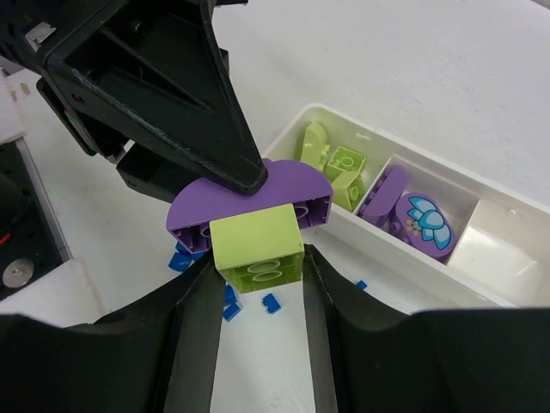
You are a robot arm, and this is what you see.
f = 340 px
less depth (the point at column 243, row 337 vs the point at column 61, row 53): the point at column 61, row 53
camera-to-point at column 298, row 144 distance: 35 centimetres
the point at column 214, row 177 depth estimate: 13 centimetres
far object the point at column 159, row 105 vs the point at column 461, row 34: the point at column 461, row 34
